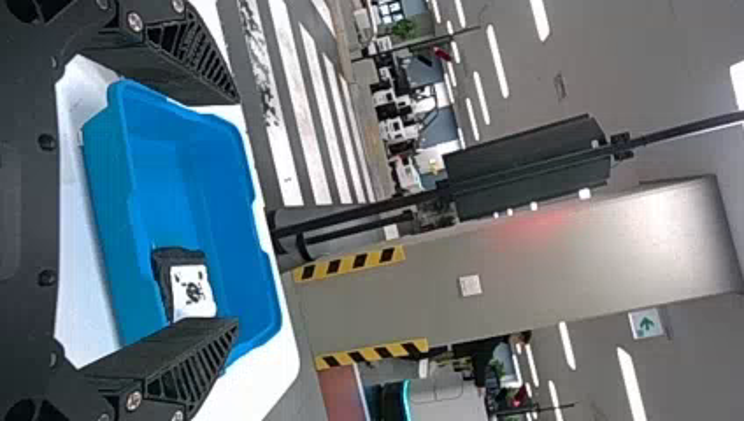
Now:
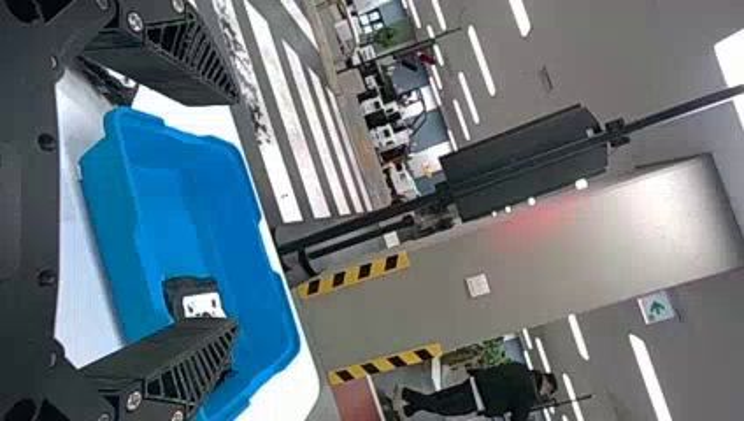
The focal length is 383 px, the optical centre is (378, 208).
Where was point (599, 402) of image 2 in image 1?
[580, 410]
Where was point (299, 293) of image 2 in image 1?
[293, 277]
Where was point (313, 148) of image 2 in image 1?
[320, 134]
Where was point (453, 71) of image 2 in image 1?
[469, 69]
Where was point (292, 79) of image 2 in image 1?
[305, 64]
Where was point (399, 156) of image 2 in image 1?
[406, 151]
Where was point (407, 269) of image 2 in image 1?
[403, 262]
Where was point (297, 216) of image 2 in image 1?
[298, 201]
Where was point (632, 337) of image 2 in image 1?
[620, 351]
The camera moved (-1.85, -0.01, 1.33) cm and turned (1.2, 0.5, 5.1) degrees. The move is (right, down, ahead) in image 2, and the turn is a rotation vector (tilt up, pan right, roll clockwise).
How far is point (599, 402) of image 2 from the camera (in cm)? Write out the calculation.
Match in image 1: (580, 410)
Lens distortion: small
With the camera's turn undone = (580, 410) rotated by (-1.2, -0.5, -5.1) degrees = (595, 401)
Disparity in x = 595 - 599 = -4 px, too small to triangulate
Depth ≈ 614.7 cm
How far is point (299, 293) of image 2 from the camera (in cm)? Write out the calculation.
Match in image 1: (293, 277)
Lens distortion: small
With the camera's turn undone = (293, 277) rotated by (-1.2, -0.5, -5.1) degrees = (296, 293)
Disparity in x = 296 - 299 = -3 px, too small to triangulate
Depth ≈ 261.2 cm
